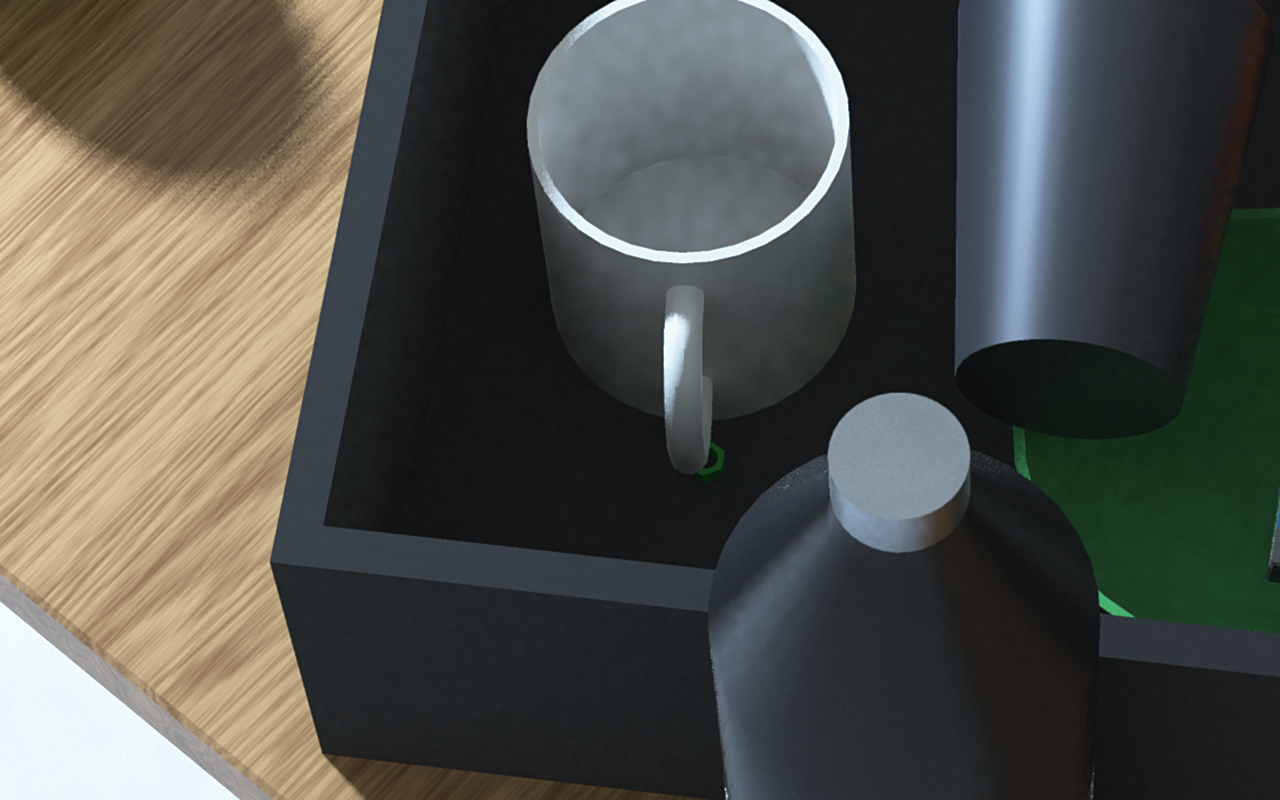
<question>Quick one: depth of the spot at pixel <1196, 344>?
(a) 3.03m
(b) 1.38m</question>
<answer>(b) 1.38m</answer>
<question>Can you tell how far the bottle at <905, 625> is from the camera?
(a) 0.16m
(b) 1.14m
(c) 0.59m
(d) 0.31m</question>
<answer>(b) 1.14m</answer>
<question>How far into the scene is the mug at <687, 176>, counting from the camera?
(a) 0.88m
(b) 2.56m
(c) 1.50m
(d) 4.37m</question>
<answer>(c) 1.50m</answer>
